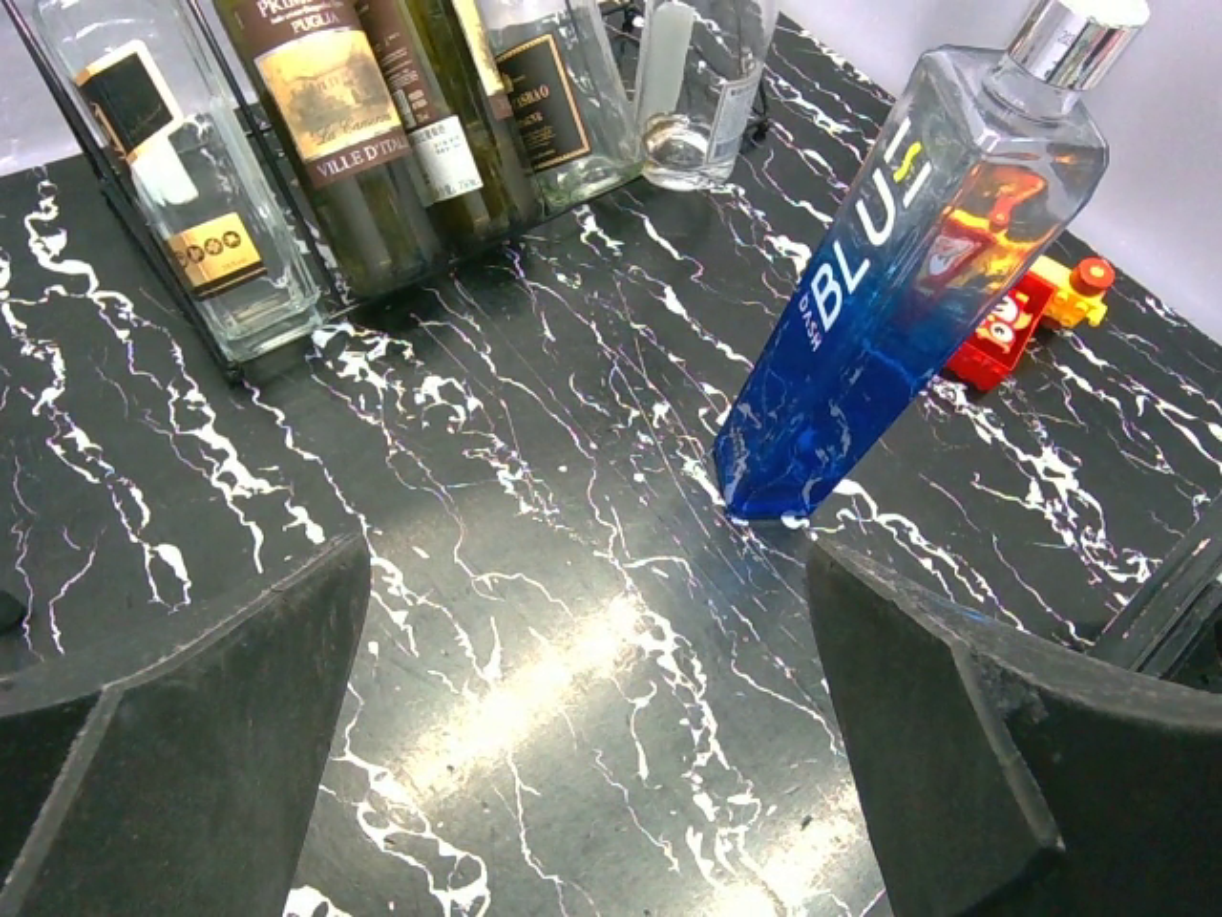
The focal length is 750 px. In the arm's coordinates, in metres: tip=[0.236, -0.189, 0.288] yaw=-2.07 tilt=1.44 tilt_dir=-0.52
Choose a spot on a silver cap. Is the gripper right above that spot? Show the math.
Silver cap: pixel (1072, 39)
Where the gripper would land: (505, 784)
Gap right in the image ≈ 0.142 m
Gap up in the image ≈ 0.167 m
Image right, in the arm's axes = (cos(yaw), sin(yaw)) = (cos(-2.07), sin(-2.07)) = (-0.479, -0.878)
Image up, in the arm's axes = (-sin(yaw), cos(yaw)) = (0.878, -0.479)
Move = gap right × image right + gap up × image up = 0.142 × (-0.479, -0.878) + 0.167 × (0.878, -0.479) = (0.079, -0.205) m
Target = tip + move = (0.236, -0.189) + (0.079, -0.205) = (0.315, -0.394) m
Distance to move = √(0.079² + (-0.205)²) = 0.220 m
Lined up (within 0.02 m)? 0.220 ≥ 0.02, so no
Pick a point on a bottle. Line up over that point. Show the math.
Bottle: pixel (986, 157)
Where the gripper would land: (505, 784)
Gap right in the image ≈ 0.132 m
Gap up in the image ≈ 0.155 m
Image right, in the arm's axes = (cos(yaw), sin(yaw)) = (cos(-2.07), sin(-2.07)) = (-0.479, -0.878)
Image up, in the arm's axes = (-sin(yaw), cos(yaw)) = (0.878, -0.479)
Move = gap right × image right + gap up × image up = 0.132 × (-0.479, -0.878) + 0.155 × (0.878, -0.479) = (0.073, -0.190) m
Target = tip + move = (0.236, -0.189) + (0.073, -0.190) = (0.309, -0.379) m
Distance to move = √(0.073² + (-0.190)²) = 0.204 m
Lined up already (within 0.02 m)? 0.204 ≥ 0.02, so no
